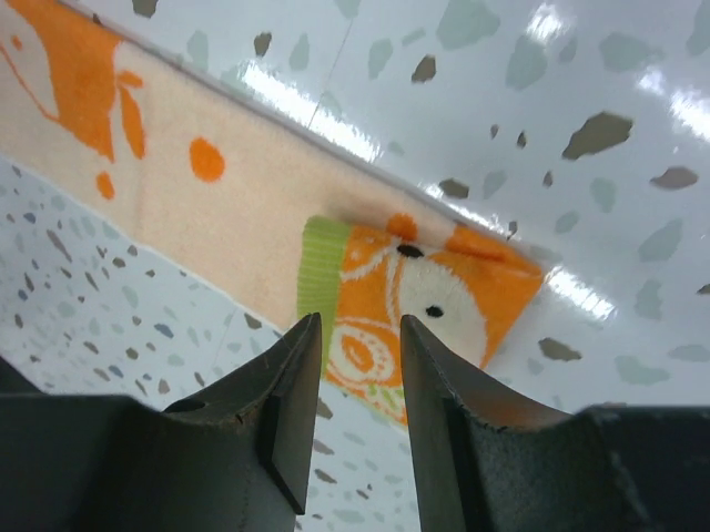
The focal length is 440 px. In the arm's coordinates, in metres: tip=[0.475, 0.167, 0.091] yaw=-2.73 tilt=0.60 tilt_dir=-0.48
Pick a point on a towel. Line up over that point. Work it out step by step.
Towel: pixel (363, 276)
Where the gripper would land: (406, 270)
Error right in the image ≈ -0.020 m
Error up in the image ≈ -0.006 m
Image right, in the arm's axes = (cos(yaw), sin(yaw)) = (cos(-2.73), sin(-2.73)) = (-0.916, -0.400)
Image up, in the arm's axes = (-sin(yaw), cos(yaw)) = (0.400, -0.916)
Move = error right × image right + error up × image up = -0.020 × (-0.916, -0.400) + (-0.006) × (0.400, -0.916) = (0.016, 0.013) m
Target = tip + move = (0.475, 0.167) + (0.016, 0.013) = (0.491, 0.180) m
Length of the move = √(0.016² + 0.013²) = 0.021 m
Lined up before moving (within 0.02 m)? 0.021 ≥ 0.02, so no
